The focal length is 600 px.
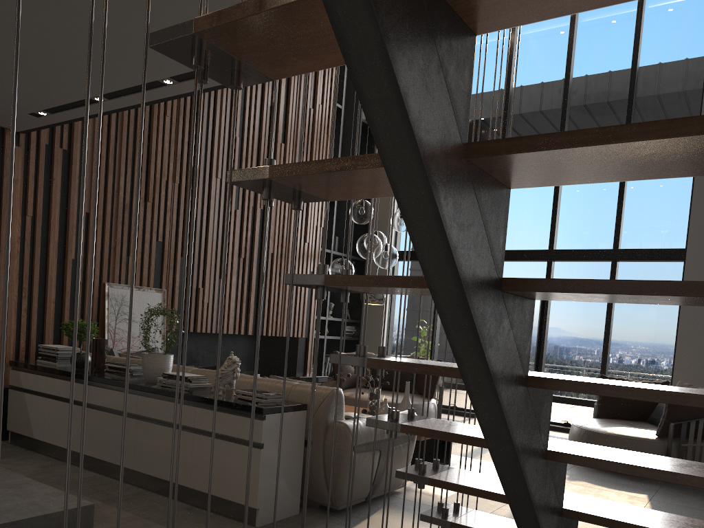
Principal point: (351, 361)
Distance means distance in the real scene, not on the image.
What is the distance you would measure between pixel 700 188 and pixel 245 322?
19.1ft

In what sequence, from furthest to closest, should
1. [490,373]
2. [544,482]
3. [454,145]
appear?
[544,482] → [490,373] → [454,145]

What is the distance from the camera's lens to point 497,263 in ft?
4.23

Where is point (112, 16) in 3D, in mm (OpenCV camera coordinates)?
(-1195, -1722, 3003)

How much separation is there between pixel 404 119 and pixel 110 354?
485cm

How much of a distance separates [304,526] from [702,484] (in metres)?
1.05

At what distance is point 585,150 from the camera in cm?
102

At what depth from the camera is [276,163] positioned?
7797 millimetres

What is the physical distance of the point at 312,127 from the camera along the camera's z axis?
8.36 metres

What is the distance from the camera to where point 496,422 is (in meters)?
1.45

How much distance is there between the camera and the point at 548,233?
28.3 ft

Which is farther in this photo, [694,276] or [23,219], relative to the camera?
[694,276]

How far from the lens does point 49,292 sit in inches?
216

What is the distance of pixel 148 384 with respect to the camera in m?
4.11

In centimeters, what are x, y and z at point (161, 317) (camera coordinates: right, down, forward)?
(-206, -48, 650)

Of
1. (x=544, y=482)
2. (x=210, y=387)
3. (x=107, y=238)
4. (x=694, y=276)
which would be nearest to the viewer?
(x=544, y=482)

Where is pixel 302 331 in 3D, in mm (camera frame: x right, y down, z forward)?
(-711, -441, 8584)

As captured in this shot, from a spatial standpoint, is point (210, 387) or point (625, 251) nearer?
point (210, 387)

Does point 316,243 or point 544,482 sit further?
point 316,243

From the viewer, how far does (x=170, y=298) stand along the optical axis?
261 inches

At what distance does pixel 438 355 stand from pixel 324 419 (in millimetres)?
6105

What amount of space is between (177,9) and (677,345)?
6.86 m

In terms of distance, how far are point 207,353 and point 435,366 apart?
21.1 feet
